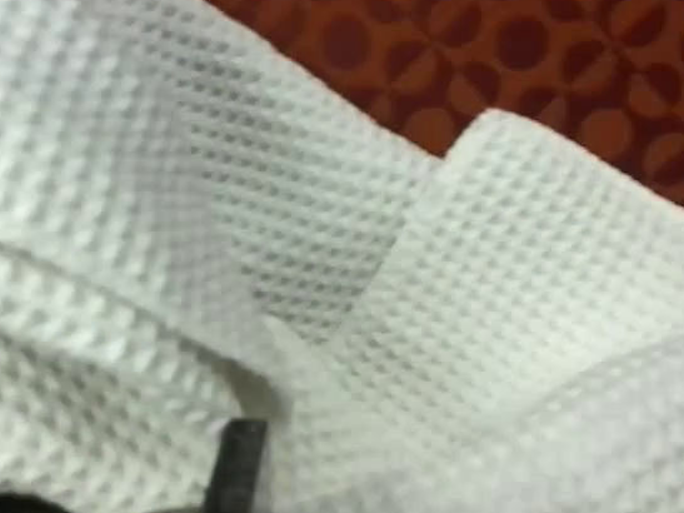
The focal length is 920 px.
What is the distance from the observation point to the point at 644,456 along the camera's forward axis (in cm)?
16.0

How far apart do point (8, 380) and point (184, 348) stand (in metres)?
0.030

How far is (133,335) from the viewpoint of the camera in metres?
0.152

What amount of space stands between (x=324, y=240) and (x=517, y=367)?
5.3 centimetres

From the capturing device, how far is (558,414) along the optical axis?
16.9 centimetres

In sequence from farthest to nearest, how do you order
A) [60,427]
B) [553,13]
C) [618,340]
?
[553,13] > [618,340] > [60,427]

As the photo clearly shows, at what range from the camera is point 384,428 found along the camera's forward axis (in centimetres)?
20.0

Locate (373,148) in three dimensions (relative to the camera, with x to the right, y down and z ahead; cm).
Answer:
(0.7, -2.5, 21.5)

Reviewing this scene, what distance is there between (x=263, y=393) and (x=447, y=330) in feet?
0.171

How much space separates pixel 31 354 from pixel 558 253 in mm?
118

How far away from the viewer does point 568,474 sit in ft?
0.525

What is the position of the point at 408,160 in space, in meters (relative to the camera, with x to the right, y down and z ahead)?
(0.015, -0.022, 0.217)

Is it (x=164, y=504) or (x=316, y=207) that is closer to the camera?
(x=164, y=504)

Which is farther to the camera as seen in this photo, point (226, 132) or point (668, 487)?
point (226, 132)

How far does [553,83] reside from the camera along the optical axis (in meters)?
0.224

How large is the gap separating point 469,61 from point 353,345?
2.90 inches

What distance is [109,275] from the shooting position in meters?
0.148

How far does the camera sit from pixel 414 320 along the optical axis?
21.5cm

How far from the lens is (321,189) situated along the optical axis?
0.215 m

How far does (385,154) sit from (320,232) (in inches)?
0.92

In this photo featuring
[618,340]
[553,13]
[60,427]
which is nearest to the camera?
[60,427]

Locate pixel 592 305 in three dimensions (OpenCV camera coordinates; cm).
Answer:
(5.6, 1.1, 20.6)

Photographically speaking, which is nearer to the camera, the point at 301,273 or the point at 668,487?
the point at 668,487
